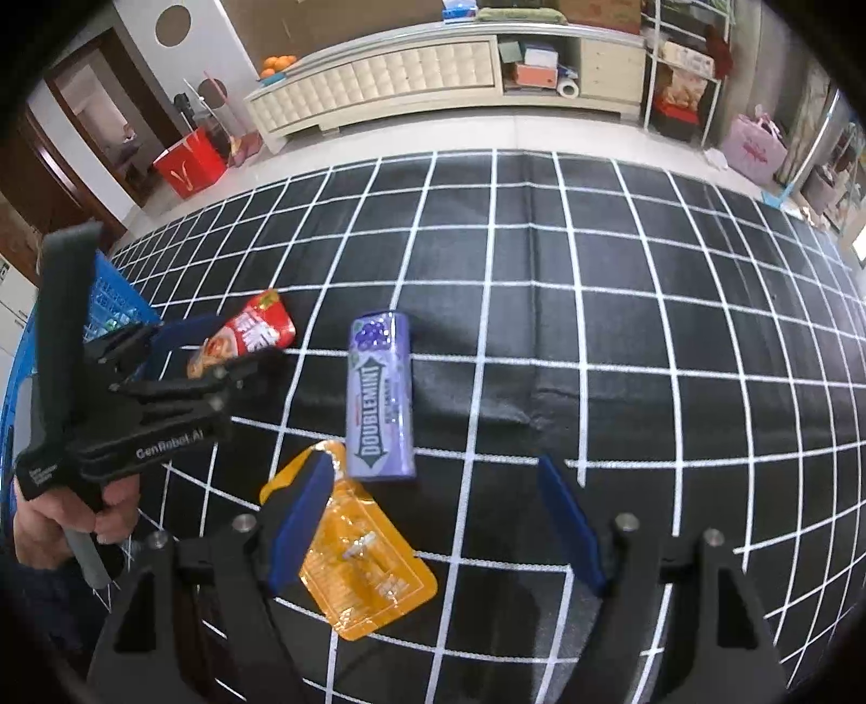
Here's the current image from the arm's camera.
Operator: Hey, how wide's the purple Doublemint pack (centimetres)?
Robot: approximately 2.9cm
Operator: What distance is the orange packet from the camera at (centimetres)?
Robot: approximately 12.7cm
